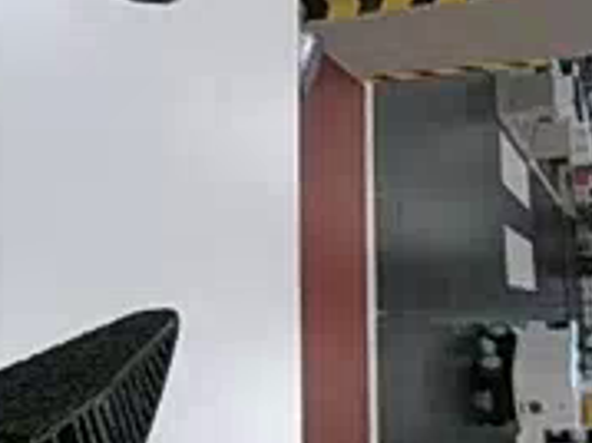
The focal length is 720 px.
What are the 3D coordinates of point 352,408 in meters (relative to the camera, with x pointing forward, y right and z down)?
(2.854, 0.231, 0.714)

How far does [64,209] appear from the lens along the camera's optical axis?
36.3 centimetres

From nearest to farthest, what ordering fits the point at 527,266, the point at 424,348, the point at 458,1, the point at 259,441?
the point at 259,441, the point at 458,1, the point at 424,348, the point at 527,266

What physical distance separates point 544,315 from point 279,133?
8608 mm

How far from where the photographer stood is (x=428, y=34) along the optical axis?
8.180 ft

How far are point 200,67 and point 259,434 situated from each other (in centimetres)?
24.6

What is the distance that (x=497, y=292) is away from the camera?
5.898 m

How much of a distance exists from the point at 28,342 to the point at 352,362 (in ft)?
8.555

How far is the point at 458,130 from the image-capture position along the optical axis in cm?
491.1

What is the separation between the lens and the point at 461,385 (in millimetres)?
4521

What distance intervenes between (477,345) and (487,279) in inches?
27.67

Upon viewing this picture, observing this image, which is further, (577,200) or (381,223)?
(577,200)

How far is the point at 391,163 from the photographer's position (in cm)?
352.8

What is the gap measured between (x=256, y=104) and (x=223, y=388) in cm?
19.7

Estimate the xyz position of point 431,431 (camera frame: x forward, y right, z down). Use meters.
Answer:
(3.828, 0.726, 1.104)

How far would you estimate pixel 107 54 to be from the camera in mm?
394

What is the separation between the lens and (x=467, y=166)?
5.136 m

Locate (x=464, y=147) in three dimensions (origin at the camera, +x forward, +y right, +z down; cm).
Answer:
(511.1, 123.2, -53.9)

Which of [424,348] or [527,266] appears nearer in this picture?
[424,348]

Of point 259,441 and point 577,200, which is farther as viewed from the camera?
point 577,200

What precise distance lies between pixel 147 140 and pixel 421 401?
349.2cm

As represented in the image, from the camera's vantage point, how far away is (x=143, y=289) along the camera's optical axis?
0.412 m

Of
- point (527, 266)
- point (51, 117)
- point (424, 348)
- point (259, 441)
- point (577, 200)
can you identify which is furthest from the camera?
point (577, 200)
